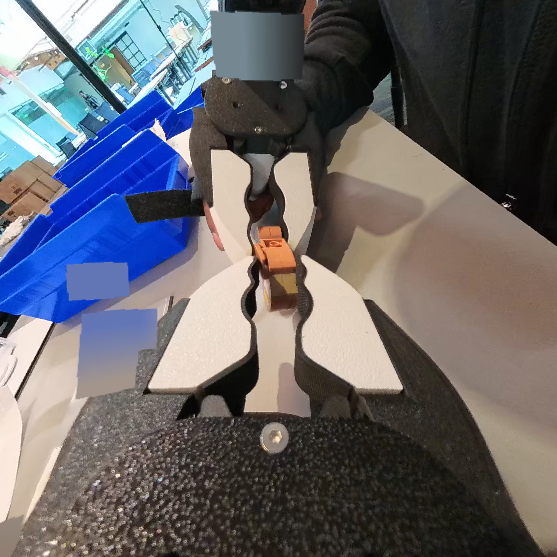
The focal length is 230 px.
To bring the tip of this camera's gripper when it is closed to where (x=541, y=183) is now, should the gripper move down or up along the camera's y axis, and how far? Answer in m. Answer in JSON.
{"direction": "up", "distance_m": 0.044}

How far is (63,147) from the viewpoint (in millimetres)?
4574

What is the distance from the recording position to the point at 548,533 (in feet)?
0.282

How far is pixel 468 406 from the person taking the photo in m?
0.113

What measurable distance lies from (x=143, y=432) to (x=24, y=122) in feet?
24.808

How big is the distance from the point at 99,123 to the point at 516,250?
17.466 ft

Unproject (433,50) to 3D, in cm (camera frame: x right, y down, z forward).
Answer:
(10.4, -15.3, 15.6)

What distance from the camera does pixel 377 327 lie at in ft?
0.265

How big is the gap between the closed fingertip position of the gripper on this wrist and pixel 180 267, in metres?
0.206

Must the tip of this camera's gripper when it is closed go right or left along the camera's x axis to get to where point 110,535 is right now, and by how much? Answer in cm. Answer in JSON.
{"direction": "left", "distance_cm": 2.6}

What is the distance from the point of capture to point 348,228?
0.684ft

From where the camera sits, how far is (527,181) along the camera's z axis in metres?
0.143

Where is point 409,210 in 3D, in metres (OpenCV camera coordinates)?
(0.106, -0.055, 0.189)

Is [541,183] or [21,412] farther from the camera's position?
[21,412]

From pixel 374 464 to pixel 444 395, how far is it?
0.030 metres

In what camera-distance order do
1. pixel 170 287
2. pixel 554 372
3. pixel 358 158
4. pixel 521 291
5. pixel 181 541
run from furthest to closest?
pixel 170 287
pixel 358 158
pixel 521 291
pixel 554 372
pixel 181 541

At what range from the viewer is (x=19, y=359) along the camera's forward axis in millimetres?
374

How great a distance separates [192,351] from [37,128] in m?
7.520

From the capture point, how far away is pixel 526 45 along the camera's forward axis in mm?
107

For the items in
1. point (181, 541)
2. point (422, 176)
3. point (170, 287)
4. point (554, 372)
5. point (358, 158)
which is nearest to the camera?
point (181, 541)

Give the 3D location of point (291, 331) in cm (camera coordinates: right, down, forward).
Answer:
(1.0, 4.1, 18.1)

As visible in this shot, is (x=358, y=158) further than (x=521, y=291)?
Yes

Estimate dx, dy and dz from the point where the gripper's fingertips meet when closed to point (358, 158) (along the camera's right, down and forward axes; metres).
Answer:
(0.087, -0.119, 0.110)

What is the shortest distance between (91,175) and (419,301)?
526mm

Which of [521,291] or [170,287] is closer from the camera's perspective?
[521,291]

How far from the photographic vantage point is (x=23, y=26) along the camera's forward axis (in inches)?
157.32
